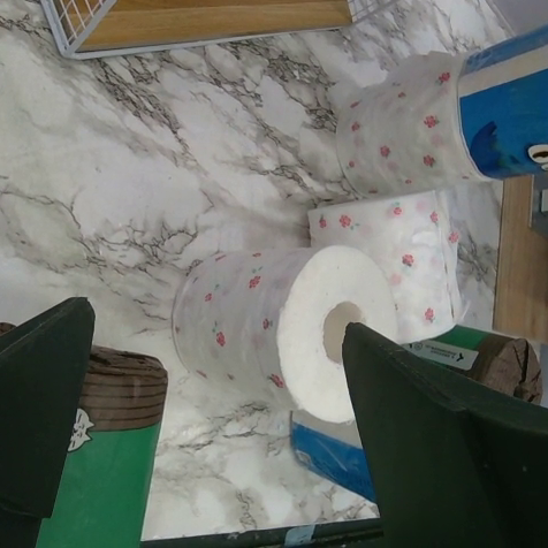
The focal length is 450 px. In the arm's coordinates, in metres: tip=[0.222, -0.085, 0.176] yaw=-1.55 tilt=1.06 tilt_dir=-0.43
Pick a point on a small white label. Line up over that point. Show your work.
Small white label: pixel (441, 352)
Going straight down, the gripper lands at: (58, 314)
Error right in the picture: about 0.332 m
Error up in the picture: about -0.046 m
Picture right, in the arm's axes = (cos(yaw), sin(yaw)) = (cos(-1.55), sin(-1.55)) = (0.021, -1.000)
Picture up, in the arm's axes = (-sin(yaw), cos(yaw)) = (1.000, 0.021)
Move = error right * picture right + error up * picture up = 0.332 * (0.021, -1.000) + (-0.046) * (1.000, 0.021) = (-0.039, -0.333) m
New position = tip + move = (0.222, -0.085) + (-0.039, -0.333) = (0.183, -0.418) m
Length of the move = sqrt((-0.039)^2 + (-0.333)^2) = 0.335 m
Lined up before the move (within 0.02 m)? 0.335 >= 0.02, so no
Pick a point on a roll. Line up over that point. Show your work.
Roll: pixel (259, 318)
Going straight down, the gripper lands at: (58, 314)
Error right in the picture: about 0.083 m
Error up in the picture: about -0.002 m
Picture right, in the arm's axes = (cos(yaw), sin(yaw)) = (cos(-1.55), sin(-1.55)) = (0.021, -1.000)
Picture up, in the arm's axes = (-sin(yaw), cos(yaw)) = (1.000, 0.021)
Move = error right * picture right + error up * picture up = 0.083 * (0.021, -1.000) + (-0.002) * (1.000, 0.021) = (0.000, -0.083) m
New position = tip + move = (0.222, -0.085) + (0.000, -0.083) = (0.222, -0.168) m
Length of the move = sqrt(0.000^2 + (-0.083)^2) = 0.083 m
Lined up before the move (within 0.02 m)? 0.083 >= 0.02, so no
